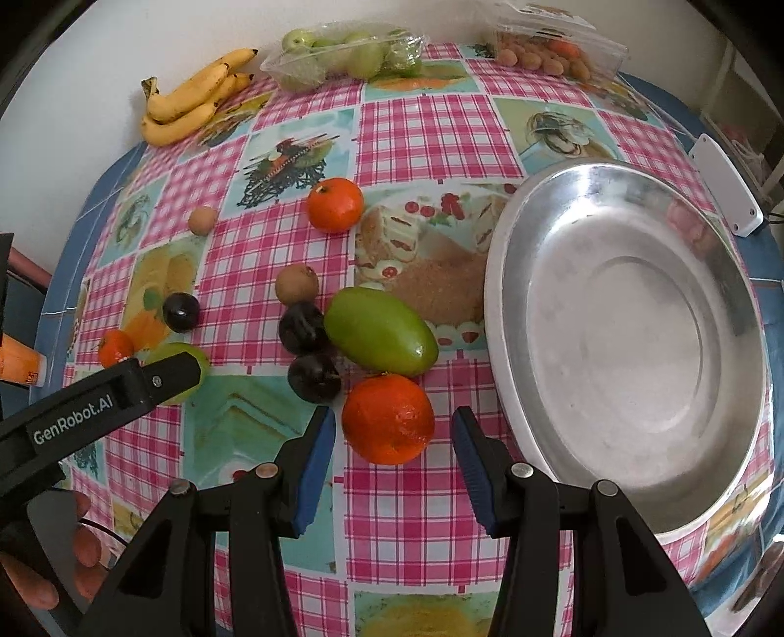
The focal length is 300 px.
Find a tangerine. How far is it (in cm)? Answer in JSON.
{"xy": [387, 412], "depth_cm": 10.9}
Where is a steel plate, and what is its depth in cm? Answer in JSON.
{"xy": [624, 334], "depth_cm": 14.2}
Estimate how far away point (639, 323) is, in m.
0.142
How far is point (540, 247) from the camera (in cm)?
15.7
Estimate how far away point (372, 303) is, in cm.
13.7
